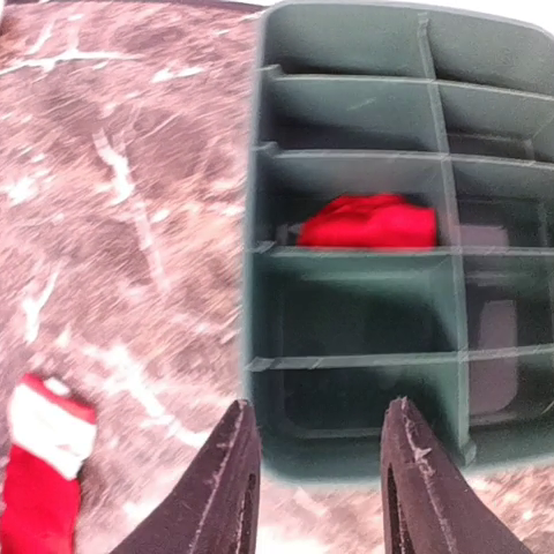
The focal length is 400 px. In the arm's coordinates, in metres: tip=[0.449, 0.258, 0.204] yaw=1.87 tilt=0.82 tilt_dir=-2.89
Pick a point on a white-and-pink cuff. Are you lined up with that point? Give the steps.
White-and-pink cuff: at (52, 426)
Spot straight below the gripper: (309, 380)
Error right in the picture ≈ -0.206 m
Error up in the picture ≈ -0.051 m
Picture right, in the arm's axes = (cos(yaw), sin(yaw)) = (cos(1.87), sin(1.87)) = (-0.295, 0.956)
Picture up, in the arm's axes = (-sin(yaw), cos(yaw)) = (-0.956, -0.295)
Move = error right × picture right + error up × picture up = -0.206 × (-0.295, 0.956) + (-0.051) × (-0.956, -0.295) = (0.110, -0.182) m
Goal = tip + move = (0.449, 0.258) + (0.110, -0.182) = (0.559, 0.076) m
Length of the move = √(0.110² + (-0.182)²) = 0.213 m
Lined up (within 0.02 m)? 0.213 ≥ 0.02, so no
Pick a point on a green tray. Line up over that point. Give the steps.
Green tray: at (353, 457)
Spot straight below the gripper: (309, 380)
Error right in the picture ≈ 0.025 m
Error up in the picture ≈ -0.043 m
Picture right, in the arm's axes = (cos(yaw), sin(yaw)) = (cos(1.87), sin(1.87)) = (-0.295, 0.956)
Picture up, in the arm's axes = (-sin(yaw), cos(yaw)) = (-0.956, -0.295)
Move = error right × picture right + error up × picture up = 0.025 × (-0.295, 0.956) + (-0.043) × (-0.956, -0.295) = (0.034, 0.037) m
Goal = tip + move = (0.449, 0.258) + (0.034, 0.037) = (0.483, 0.295) m
Length of the move = √(0.034² + 0.037²) = 0.050 m
Lined up to begin with (within 0.02 m)? 0.050 ≥ 0.02, so no
